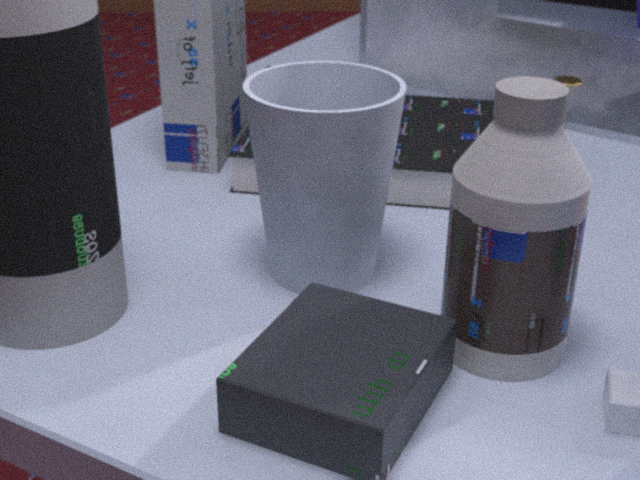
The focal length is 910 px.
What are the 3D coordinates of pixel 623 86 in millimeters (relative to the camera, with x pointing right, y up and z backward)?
(258, 130, -771)

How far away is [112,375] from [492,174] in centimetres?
19.2

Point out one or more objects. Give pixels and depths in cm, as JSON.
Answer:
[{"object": "cup", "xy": [323, 167], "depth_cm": 43.2}]

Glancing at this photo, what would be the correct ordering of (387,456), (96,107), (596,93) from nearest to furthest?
(387,456) < (96,107) < (596,93)

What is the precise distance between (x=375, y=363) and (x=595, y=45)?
0.61 meters

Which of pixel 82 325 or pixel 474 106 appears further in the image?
pixel 474 106

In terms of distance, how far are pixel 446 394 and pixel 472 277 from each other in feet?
0.18

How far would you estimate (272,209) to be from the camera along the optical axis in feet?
1.51

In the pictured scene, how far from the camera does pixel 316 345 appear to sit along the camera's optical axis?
386 millimetres

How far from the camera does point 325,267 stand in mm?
465

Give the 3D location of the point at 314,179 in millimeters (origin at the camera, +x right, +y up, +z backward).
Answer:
(-3, 29, -436)

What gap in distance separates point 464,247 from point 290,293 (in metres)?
0.12

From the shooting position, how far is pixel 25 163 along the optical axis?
38.8 centimetres

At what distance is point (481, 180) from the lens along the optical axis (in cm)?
37.9

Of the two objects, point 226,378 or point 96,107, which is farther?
point 96,107

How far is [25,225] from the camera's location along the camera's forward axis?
1.314ft

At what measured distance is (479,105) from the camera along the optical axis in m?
0.67

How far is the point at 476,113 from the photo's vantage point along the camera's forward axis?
2.136ft
